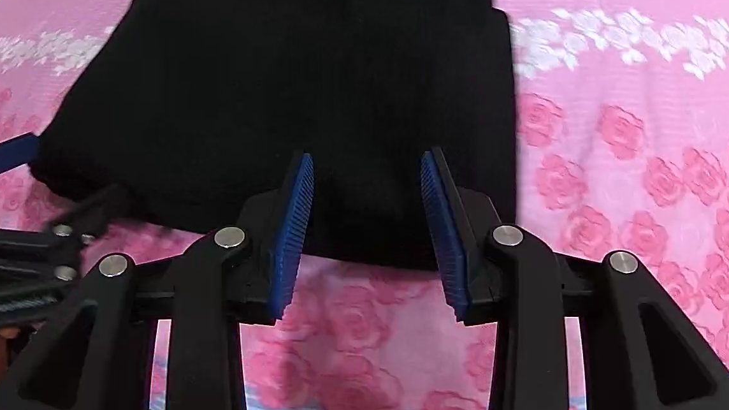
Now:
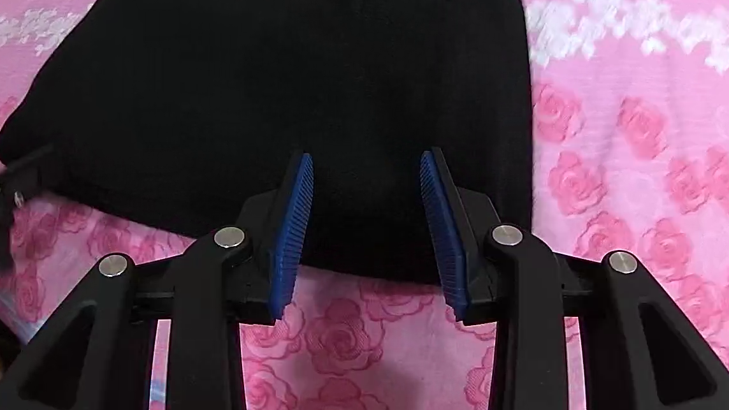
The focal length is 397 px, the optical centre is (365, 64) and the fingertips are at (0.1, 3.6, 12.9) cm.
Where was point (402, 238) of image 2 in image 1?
[405, 231]
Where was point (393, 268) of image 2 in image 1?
[398, 257]
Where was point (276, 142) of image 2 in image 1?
[284, 148]
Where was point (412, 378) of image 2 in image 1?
[419, 354]
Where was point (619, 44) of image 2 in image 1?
[601, 55]
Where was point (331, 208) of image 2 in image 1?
[334, 206]
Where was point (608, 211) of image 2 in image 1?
[589, 206]
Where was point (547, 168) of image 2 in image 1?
[531, 168]
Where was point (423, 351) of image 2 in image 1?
[428, 330]
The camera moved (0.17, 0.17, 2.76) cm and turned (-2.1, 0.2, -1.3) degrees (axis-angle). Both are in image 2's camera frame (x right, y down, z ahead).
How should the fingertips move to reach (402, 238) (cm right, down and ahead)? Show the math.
Same point in image 1: (405, 231)
Lens distortion: small
Corrected for the turn = (405, 231) rotated by (2.1, -0.2, 1.3) degrees = (399, 215)
Shift in y = 215 − 238 = -23 px
Pixels from centre = 215 − 64 = 151 px
Depth = (focal length × move down − pixels from centre × move ahead) / shift = (397 × 0.17 − 151 × 2.76) / (-23) = (67.49 − 416.76) / (-23) = -349.27 / (-23) = 15.2 cm
Right of the camera ≈ 1.5 cm
Down from the camera ≈ 7.2 cm
Offset = (right, down, depth) − fingertips = (1.5, 7.2, 15.2) − (0.1, 3.6, 12.9) = (1.4, 3.6, 2.3) cm
If I closed now, would that point be between the fingertips? no
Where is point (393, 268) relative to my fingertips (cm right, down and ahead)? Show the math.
Same point in image 1: (398, 257)
Lens distortion: large, but it has little effect on this depth
Corrected for the turn = (398, 257) rotated by (2.1, -0.2, 1.3) degrees = (392, 240)
Shift in y = 240 − 268 = -28 px
Pixels from centre = 240 − 64 = 176 px
Depth = (focal length × move down − pixels from centre × move ahead) / shift = (397 × 0.17 − 176 × 2.76) / (-28) = (67.49 − 485.76) / (-28) = -418.27 / (-28) = 14.9 cm
Right of the camera ≈ 1.2 cm
Down from the camera ≈ 8.5 cm
Offset = (right, down, depth) − fingertips = (1.2, 8.5, 14.9) − (0.1, 3.6, 12.9) = (1.1, 4.9, 2.0) cm
If I closed now, would that point be between the fingertips? no
